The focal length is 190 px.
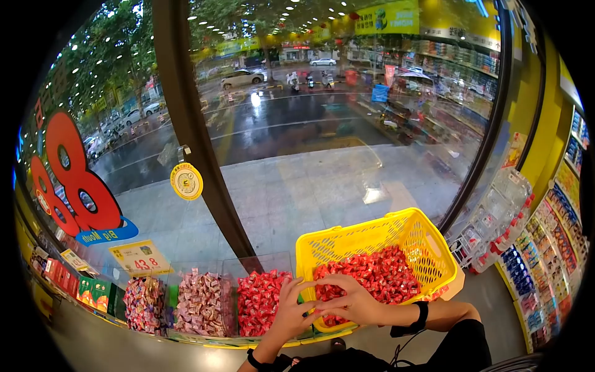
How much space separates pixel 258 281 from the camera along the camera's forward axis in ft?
2.23

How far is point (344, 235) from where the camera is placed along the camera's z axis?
2.000 ft

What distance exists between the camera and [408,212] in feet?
1.98

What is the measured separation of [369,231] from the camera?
62.7cm

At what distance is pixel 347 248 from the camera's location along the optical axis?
658 mm

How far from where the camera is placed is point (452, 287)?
0.65m

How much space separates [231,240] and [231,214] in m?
0.12

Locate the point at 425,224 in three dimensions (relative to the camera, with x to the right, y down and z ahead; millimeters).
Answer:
(432, 113, 575)

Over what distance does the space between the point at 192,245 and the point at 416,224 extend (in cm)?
228.8

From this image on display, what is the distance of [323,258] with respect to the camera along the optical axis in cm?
67.4

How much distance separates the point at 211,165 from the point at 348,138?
85.4 cm

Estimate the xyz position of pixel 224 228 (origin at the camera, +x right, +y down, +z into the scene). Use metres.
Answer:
(-0.277, 0.124, 0.611)

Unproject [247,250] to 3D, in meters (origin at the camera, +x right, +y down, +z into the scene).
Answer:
(-0.236, 0.236, 0.731)

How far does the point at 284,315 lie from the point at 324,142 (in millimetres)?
914

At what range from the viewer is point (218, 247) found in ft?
6.46

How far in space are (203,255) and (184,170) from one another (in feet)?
6.35

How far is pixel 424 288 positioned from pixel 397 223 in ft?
0.94

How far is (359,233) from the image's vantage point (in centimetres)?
62.1
